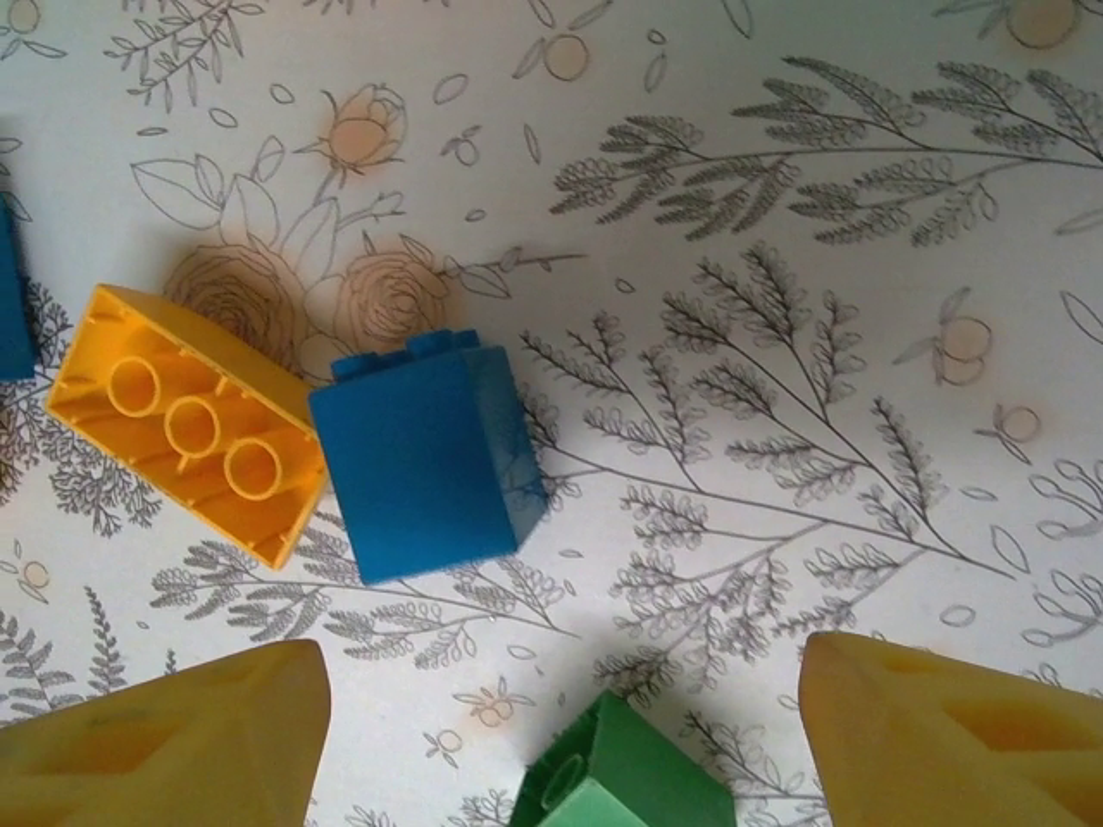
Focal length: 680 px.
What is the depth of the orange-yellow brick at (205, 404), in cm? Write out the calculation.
Physical size ~ 3.6 cm
Endpoints: (150, 483), (247, 345)
Size in the image = sqrt((247 - 150)**2 + (483 - 345)**2) = 169 px
Depth = focal length * physical size / size in the image = 680 * 3.6 / 169 = 14.5 cm
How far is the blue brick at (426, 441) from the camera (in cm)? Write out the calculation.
Physical size ~ 4.1 cm
Endpoints: (399, 352), (463, 563)
Size in the image = sqrt((463 - 399)**2 + (563 - 352)**2) = 220 px
Depth = focal length * physical size / size in the image = 680 * 4.1 / 220 = 12.7 cm
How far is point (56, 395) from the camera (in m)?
0.144
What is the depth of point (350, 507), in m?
0.126
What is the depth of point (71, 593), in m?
0.178
